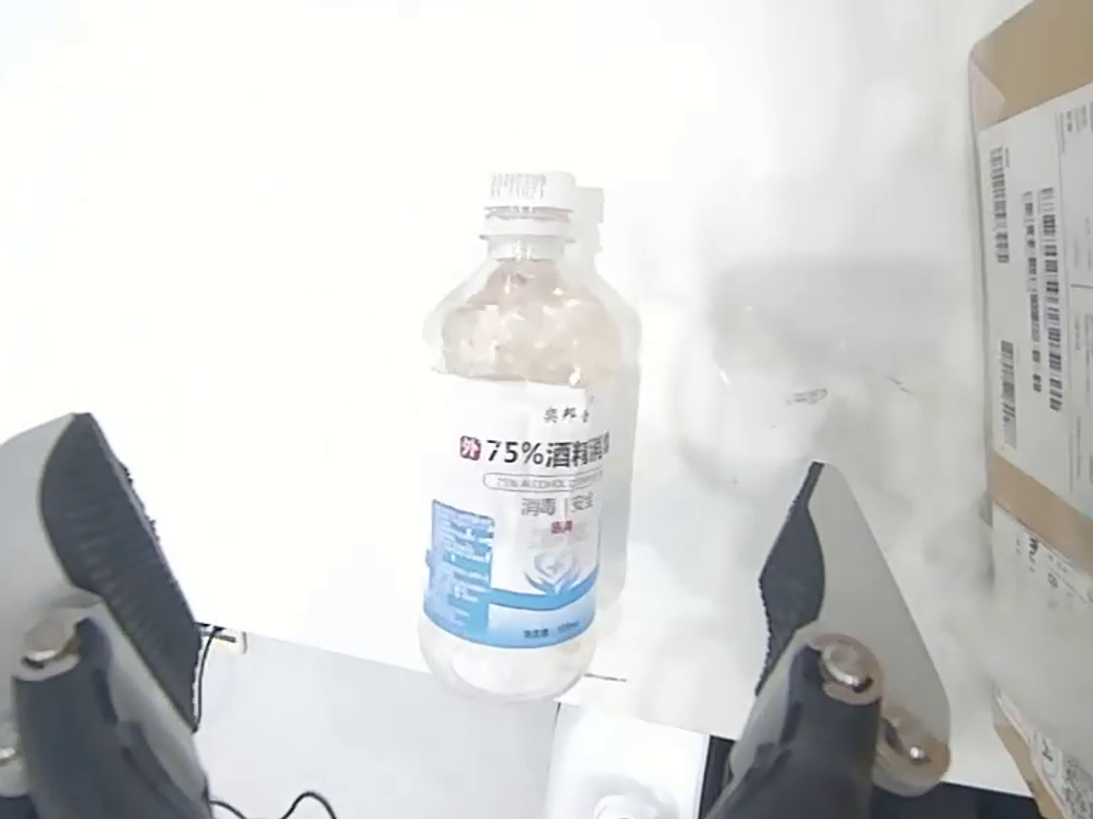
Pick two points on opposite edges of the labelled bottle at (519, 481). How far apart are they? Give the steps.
True span: about 17.3 cm
Edges: (512, 698), (530, 175)
Span in the image = sqrt((530 - 512)^2 + (698 - 175)^2) = 523 px
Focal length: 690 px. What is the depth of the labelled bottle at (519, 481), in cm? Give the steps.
Distance = focal length * true span / span in the image = 690 * 17.3 / 523 = 22.8 cm
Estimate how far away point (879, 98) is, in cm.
21.2
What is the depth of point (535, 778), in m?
1.035
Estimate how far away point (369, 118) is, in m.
0.262
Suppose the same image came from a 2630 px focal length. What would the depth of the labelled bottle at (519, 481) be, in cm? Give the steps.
Distance = focal length * true span / span in the image = 2630 * 17.3 / 523 = 87.0 cm
